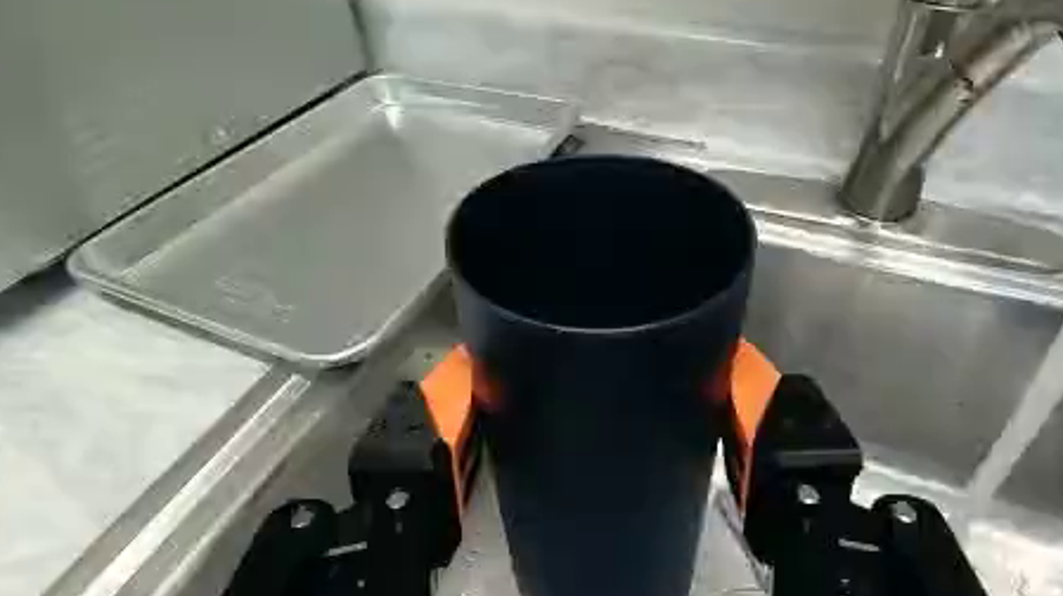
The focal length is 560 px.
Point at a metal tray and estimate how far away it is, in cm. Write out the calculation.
Location: (299, 247)
Edges: (181, 323), (561, 100)
Size in the image = sqrt((561 - 181)**2 + (323 - 100)**2) = 441 px
Actual size ~ 33.7 cm
Depth = focal length * actual size / size in the image = 560 * 33.7 / 441 = 42.8 cm
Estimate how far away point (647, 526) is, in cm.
14.4
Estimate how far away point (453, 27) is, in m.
0.539
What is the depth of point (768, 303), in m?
0.429
